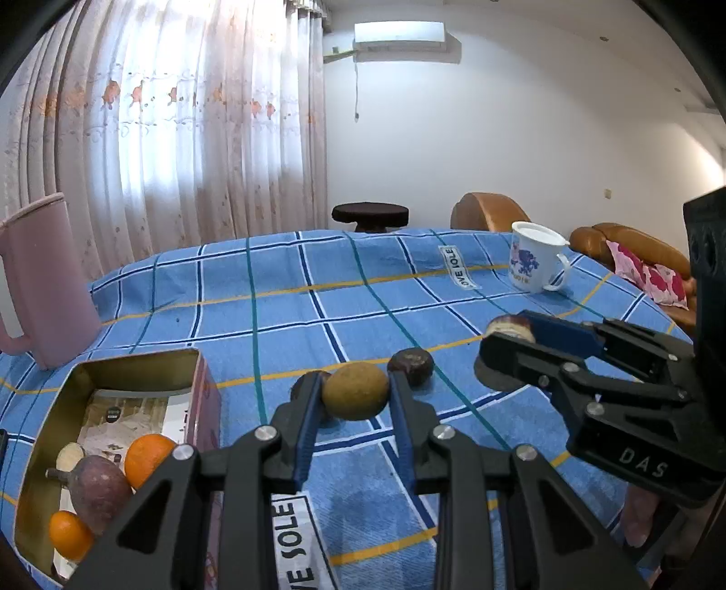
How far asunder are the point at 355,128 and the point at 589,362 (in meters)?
2.588

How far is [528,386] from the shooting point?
0.691ft

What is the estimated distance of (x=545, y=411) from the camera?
0.184 m

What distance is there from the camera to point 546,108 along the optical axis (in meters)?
1.595

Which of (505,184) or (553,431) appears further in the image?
(505,184)

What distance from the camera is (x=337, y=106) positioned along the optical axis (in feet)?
6.721

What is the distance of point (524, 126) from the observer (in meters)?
1.762

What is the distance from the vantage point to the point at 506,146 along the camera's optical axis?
6.273 ft

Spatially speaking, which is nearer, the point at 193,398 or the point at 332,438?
the point at 193,398

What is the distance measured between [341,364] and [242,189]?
144.3 centimetres

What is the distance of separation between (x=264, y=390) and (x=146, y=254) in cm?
106.5

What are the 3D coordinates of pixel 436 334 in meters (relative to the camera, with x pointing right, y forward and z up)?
(0.087, 0.288, -0.026)

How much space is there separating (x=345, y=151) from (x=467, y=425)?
2.595 m

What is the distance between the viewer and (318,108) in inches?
75.79

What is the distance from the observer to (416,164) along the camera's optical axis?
2.208 meters

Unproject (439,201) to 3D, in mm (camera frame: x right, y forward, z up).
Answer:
(774, 2313, 995)

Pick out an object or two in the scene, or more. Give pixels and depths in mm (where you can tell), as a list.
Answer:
- brown fruit [355, 395]: 106 mm
- purple fruit [100, 493]
- checked cloth [281, 317]: 315 mm
- pale slice [71, 455]
- air conditioner [399, 38]
- open tin [136, 363]: 179 mm

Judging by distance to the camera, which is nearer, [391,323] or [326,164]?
[391,323]
